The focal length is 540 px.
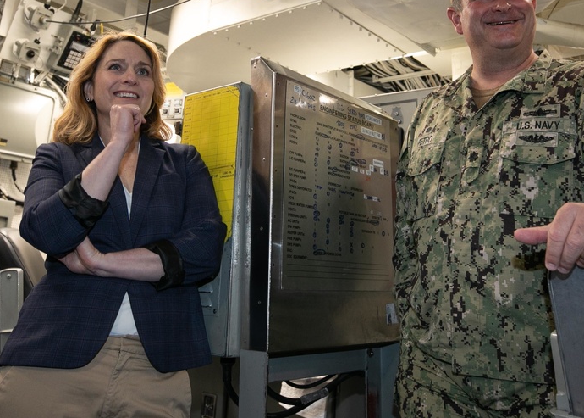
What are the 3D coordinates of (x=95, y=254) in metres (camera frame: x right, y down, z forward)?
(-0.52, 0.12, 1.47)

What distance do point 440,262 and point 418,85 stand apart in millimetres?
5028

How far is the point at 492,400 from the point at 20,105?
4819mm

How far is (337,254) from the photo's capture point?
1887 millimetres

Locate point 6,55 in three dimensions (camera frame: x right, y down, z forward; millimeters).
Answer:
(-2315, -1250, 4521)

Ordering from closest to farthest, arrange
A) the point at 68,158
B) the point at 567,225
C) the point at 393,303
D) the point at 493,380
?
the point at 567,225 → the point at 493,380 → the point at 68,158 → the point at 393,303

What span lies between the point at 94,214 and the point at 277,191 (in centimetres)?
53

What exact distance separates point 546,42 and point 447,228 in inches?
105

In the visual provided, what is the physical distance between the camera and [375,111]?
2.20m

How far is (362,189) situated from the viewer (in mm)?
2052

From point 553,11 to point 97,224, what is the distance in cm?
413

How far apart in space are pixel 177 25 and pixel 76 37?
120 centimetres

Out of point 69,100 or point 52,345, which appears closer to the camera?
point 52,345

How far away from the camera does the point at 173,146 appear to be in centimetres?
180

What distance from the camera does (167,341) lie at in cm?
150

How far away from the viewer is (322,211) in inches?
72.5

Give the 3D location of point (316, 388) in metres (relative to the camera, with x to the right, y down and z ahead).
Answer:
(0.11, 0.74, 2.28)

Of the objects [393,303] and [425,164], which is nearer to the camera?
[425,164]

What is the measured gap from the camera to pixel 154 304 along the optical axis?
5.00 ft

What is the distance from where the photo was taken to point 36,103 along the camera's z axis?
5039 millimetres

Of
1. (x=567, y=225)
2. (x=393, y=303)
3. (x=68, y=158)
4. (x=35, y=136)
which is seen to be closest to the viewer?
(x=567, y=225)

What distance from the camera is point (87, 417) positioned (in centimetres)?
140

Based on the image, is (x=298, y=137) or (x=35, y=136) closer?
(x=298, y=137)
